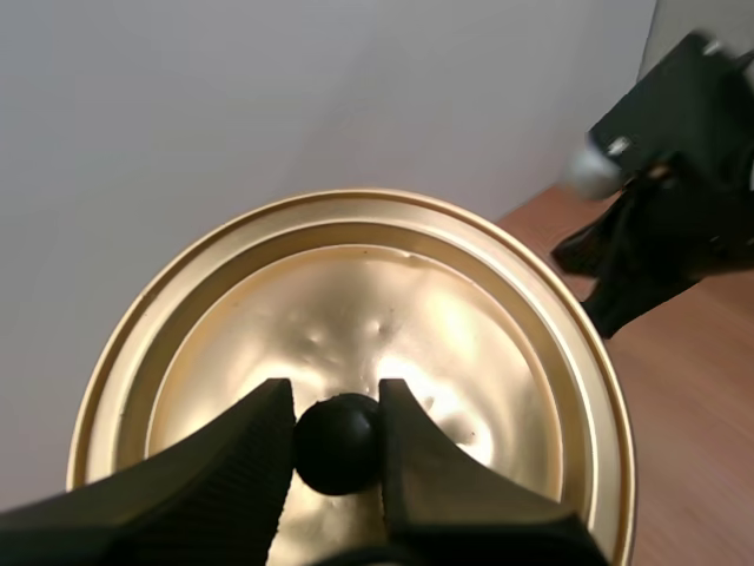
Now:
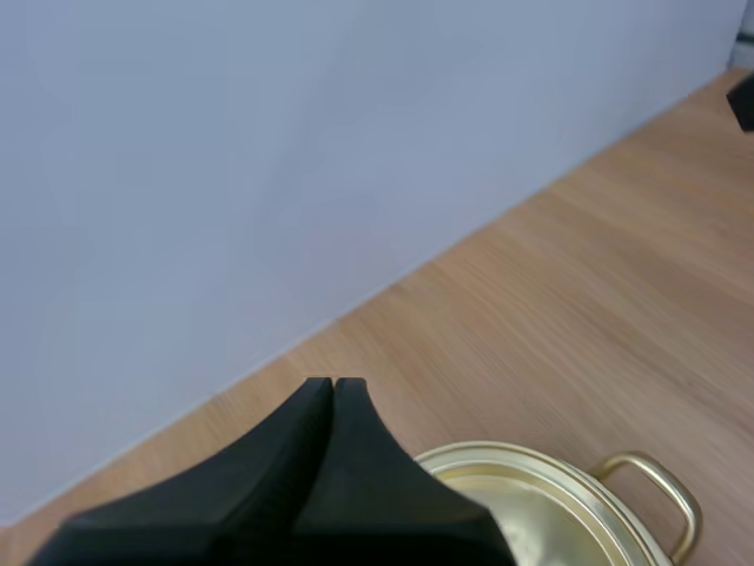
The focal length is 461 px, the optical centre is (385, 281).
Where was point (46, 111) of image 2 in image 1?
[81, 188]
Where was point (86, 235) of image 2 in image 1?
[99, 278]
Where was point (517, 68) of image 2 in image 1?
[455, 143]
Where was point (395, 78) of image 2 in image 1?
[355, 154]
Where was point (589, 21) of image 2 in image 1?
[513, 107]
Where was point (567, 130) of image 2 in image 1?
[497, 187]
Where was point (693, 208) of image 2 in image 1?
hidden
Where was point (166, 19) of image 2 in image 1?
[179, 120]
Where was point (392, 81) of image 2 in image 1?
[353, 157]
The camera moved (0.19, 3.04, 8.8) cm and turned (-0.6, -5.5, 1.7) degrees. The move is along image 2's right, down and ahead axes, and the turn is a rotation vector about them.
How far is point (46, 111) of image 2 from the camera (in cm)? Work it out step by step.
Match in image 1: (81, 188)
Lens distortion: small
Corrected for the turn = (81, 188) rotated by (0.6, 5.5, -1.7) degrees = (138, 196)
Disparity in x = 138 − 46 = 92 px
Pixels from centre = 138 − 385 = -247 px
Depth = (focal length × move right − pixels from centre × move ahead) / disparity = (461 × 0.19 − (-247) × 8.8) / 92 = (87.59 − (-2173.6)) / 92 = 2261.19 / 92 = 24.6 cm
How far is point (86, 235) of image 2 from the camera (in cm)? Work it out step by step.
Match in image 1: (99, 278)
Lens distortion: small
Corrected for the turn = (99, 278) rotated by (0.6, 5.5, -1.7) degrees = (157, 281)
Disparity in x = 157 − 86 = 71 px
Pixels from centre = 157 − 385 = -228 px
Depth = (focal length × move right − pixels from centre × move ahead) / disparity = (461 × 0.19 − (-228) × 8.8) / 71 = (87.59 − (-2006.4)) / 71 = 2093.99 / 71 = 29.5 cm
